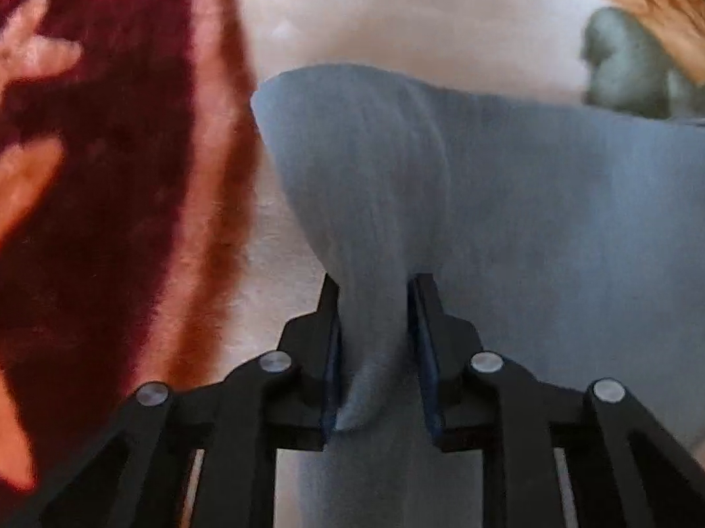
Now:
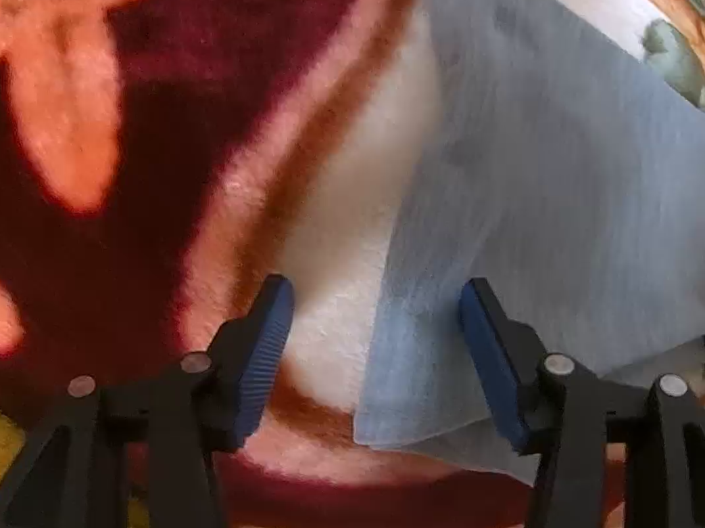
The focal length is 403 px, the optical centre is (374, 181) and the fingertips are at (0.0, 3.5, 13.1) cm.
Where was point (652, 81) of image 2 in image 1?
[601, 122]
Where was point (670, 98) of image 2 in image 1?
[630, 132]
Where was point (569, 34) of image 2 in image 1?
[466, 126]
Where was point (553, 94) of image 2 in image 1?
[458, 224]
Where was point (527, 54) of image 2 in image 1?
[414, 187]
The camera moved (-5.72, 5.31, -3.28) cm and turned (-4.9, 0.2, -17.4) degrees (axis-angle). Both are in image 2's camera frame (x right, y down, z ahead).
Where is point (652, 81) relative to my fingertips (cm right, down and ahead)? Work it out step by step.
Match in image 1: (601, 122)
Lens distortion: too large to triangulate
Depth by eye ≈ 20.9 cm
Right of the camera ≈ 17.9 cm
Down from the camera ≈ -6.5 cm
Offset = (right, down, depth) − fingertips = (17.9, -6.5, 20.9) − (0.0, 3.5, 13.1) = (17.9, -10.0, 7.8) cm
Between the fingers? no
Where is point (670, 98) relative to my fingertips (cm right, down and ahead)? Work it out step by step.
Match in image 1: (630, 132)
Lens distortion: too large to triangulate
Depth by eye ≈ 21.0 cm
Right of the camera ≈ 19.6 cm
Down from the camera ≈ -5.5 cm
Offset = (right, down, depth) − fingertips = (19.6, -5.5, 21.0) − (0.0, 3.5, 13.1) = (19.6, -9.0, 7.9) cm
Between the fingers? no
